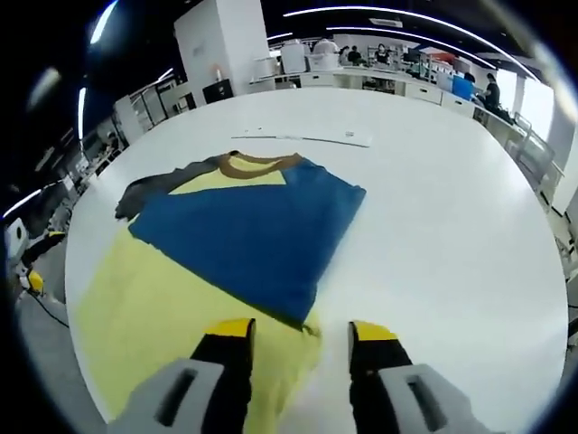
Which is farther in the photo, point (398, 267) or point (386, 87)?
point (386, 87)

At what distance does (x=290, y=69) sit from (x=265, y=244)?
2336mm

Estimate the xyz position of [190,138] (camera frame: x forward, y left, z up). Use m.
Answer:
(0.470, 0.335, 0.288)

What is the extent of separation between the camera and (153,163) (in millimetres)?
414

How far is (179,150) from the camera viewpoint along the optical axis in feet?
1.37

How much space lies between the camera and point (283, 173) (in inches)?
9.38

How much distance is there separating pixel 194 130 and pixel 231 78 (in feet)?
6.63

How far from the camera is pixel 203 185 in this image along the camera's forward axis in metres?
0.25

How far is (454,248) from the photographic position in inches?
5.63

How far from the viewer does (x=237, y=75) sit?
173.8cm

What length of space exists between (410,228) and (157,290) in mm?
266

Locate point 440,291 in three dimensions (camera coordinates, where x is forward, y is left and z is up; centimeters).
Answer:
(12.2, -11.9, -5.0)

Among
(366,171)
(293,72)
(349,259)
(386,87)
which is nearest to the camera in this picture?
(349,259)

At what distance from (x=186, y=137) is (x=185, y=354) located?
2.035ft

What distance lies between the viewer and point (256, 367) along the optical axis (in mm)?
106

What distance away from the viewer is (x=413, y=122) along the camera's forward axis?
0.35 metres

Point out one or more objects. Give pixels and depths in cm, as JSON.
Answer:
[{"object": "flat white sheet", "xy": [312, 137], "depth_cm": 31.2}, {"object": "blue sleeve", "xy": [253, 231], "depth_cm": 18.2}]

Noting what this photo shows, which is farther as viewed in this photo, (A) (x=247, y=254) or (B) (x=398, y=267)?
(A) (x=247, y=254)
